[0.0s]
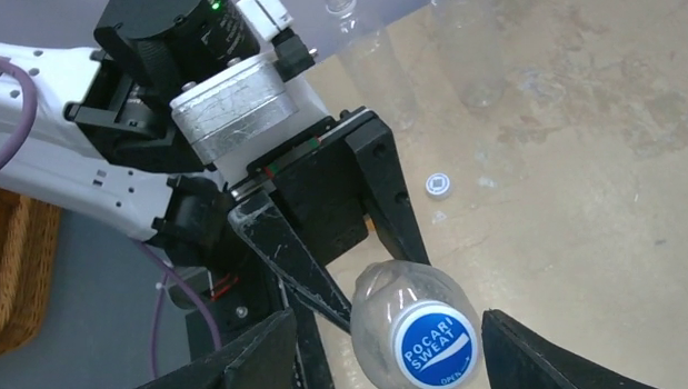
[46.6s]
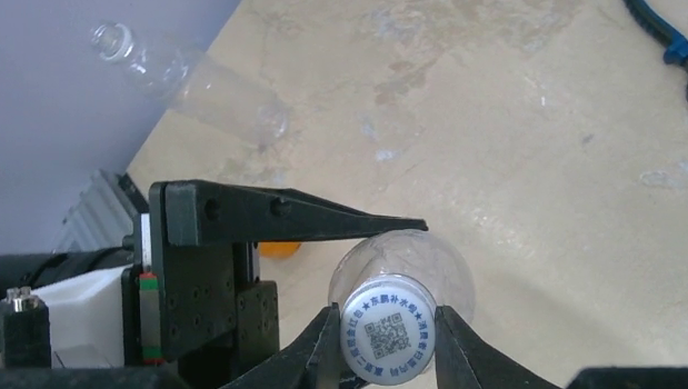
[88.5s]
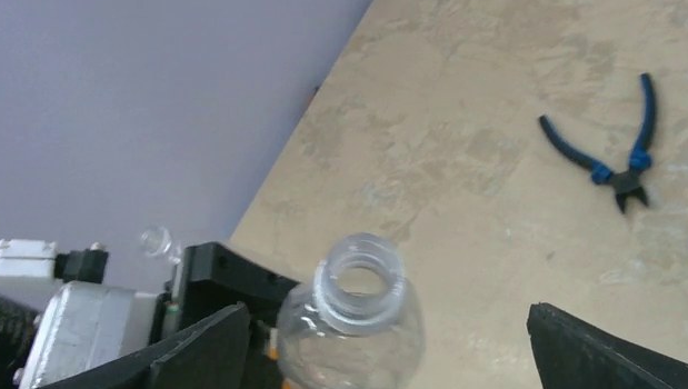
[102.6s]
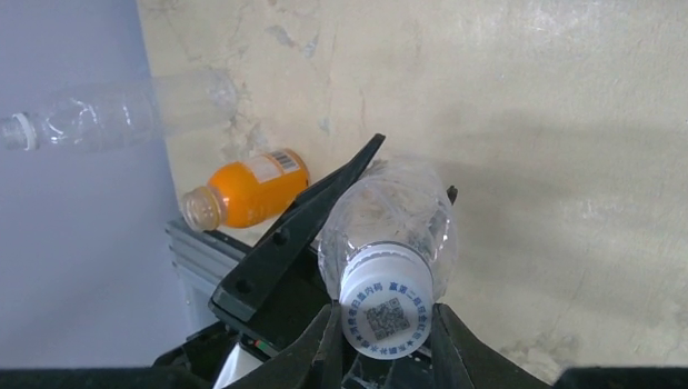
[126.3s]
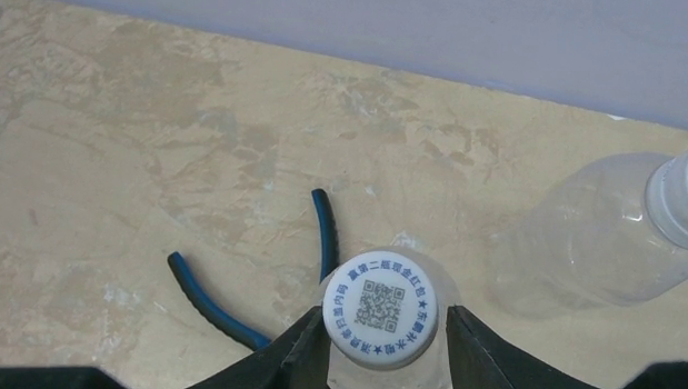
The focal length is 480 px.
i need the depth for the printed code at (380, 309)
~12 cm
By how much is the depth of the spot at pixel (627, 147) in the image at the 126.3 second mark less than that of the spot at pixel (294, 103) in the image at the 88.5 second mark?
47 cm
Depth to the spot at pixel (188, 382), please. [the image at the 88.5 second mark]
~10 cm
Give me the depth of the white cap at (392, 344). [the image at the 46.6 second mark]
~13 cm
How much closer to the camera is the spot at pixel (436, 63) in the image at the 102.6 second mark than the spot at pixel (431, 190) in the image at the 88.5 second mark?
23 cm
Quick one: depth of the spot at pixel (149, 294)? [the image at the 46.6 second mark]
~17 cm
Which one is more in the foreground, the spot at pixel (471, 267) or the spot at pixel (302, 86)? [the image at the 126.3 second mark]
the spot at pixel (471, 267)
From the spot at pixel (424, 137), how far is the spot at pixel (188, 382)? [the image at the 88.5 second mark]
~55 cm
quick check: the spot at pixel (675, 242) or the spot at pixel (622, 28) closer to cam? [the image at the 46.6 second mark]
the spot at pixel (675, 242)
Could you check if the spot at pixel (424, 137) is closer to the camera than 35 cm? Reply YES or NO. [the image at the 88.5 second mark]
NO
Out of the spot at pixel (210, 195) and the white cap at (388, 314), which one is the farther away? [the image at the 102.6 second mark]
the spot at pixel (210, 195)
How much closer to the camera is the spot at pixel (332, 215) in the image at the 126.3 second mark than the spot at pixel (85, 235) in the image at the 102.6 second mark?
35 cm
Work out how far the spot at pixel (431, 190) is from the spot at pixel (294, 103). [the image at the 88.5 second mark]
~34 cm
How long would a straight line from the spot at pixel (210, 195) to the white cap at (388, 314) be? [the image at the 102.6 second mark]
~33 cm
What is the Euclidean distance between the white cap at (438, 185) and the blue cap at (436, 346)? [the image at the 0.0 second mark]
~42 cm
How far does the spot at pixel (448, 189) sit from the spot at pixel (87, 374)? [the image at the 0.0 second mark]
~53 cm
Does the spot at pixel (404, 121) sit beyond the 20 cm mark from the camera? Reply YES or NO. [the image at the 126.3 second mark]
YES
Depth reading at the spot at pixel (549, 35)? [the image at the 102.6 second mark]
~29 cm
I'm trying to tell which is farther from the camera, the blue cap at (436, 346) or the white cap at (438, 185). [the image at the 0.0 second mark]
the white cap
